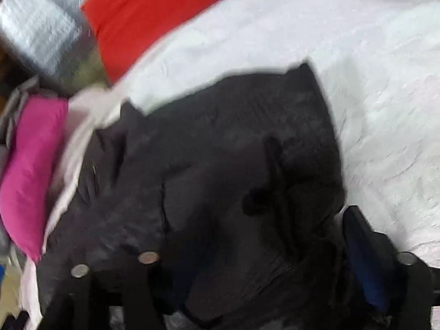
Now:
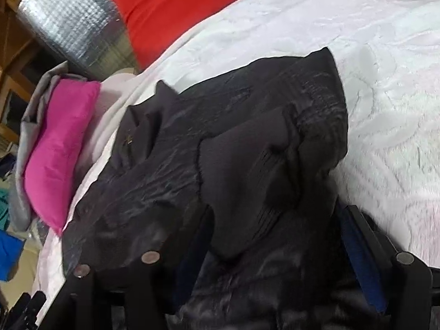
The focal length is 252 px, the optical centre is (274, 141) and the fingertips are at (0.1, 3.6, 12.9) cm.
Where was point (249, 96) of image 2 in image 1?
[219, 120]
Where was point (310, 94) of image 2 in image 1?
[292, 121]
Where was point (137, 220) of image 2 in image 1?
[102, 264]
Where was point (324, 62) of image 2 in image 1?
[306, 82]
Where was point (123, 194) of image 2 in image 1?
[89, 230]
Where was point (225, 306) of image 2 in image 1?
out of view
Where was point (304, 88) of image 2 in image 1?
[284, 113]
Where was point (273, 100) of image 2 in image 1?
[248, 127]
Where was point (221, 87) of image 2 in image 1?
[187, 109]
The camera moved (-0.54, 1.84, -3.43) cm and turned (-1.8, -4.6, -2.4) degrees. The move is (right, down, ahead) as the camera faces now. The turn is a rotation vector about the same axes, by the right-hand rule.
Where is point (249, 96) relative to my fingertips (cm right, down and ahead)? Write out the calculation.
Match in image 1: (219, 120)
Lens distortion: small
Without the rotation = (219, 120) rotated by (1.8, 4.6, 2.4) degrees = (241, 111)
Parallax in y = 111 − 96 = 15 px
Pixels from centre = 111 − 141 = -30 px
Depth = (focal length × move down − pixels from centre × move ahead) / parallax = (252 × 1.84 − (-30) × (-3.43)) / 15 = (463.68 − 102.9) / 15 = 360.78 / 15 = 24.1 cm
Right of the camera = (x − centre x) × depth / focal length = (249 − 274) × 24.1 / 252 = -2.4 cm
Down from the camera = (y − centre y) × depth / focal length = (96 − 141) × 24.1 / 252 = -4.3 cm
Offset = (right, down, depth) − fingertips = (-2.4, -4.3, 24.1) − (0.1, 3.6, 12.9) = (-2.5, -7.9, 11.2) cm
Between the fingers? no
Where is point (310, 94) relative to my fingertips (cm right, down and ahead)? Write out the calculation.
Match in image 1: (292, 121)
Lens distortion: too large to triangulate
Estimated depth ≈ 18.6 cm
Right of the camera ≈ 2.8 cm
Down from the camera ≈ -3.6 cm
Offset = (right, down, depth) − fingertips = (2.8, -3.6, 18.6) − (0.1, 3.6, 12.9) = (2.7, -7.2, 5.7) cm
Between the fingers? no
